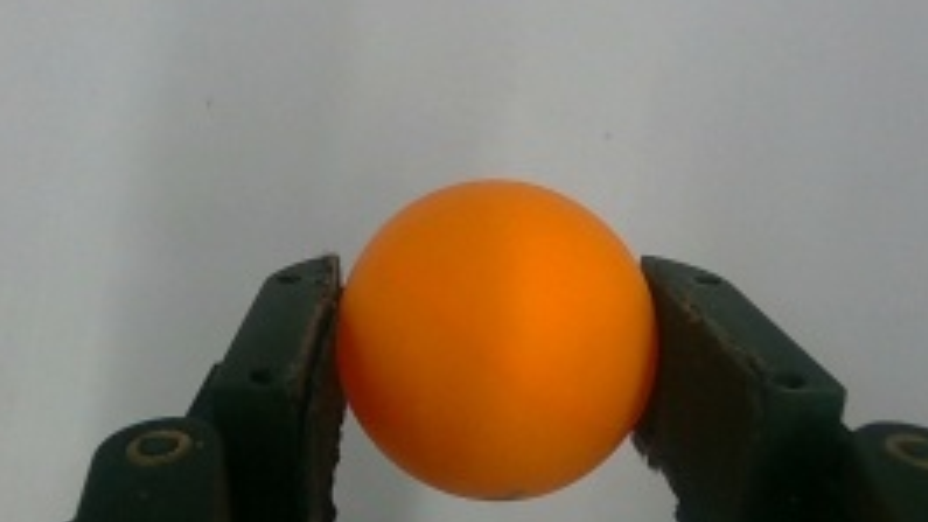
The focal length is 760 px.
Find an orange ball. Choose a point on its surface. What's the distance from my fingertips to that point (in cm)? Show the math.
Where the fingertips would meet: at (488, 320), depth ~ 11.4 cm
Orange ball: at (499, 317), depth ~ 7.4 cm
Forward = object depth - fingertip depth = 7.4 - 11.4 = -4.0 cm
Right of the fingertips ~ -0.2 cm
Down from the fingertips ~ -0.3 cm
Distance = sqrt(forward**2 + right**2 + down**2) = sqrt((-4.0)**2 + (-0.2)**2 + (-0.3)**2) = 4.0 cm
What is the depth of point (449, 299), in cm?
7.6
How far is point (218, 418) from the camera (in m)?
0.068
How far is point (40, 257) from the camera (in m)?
0.258
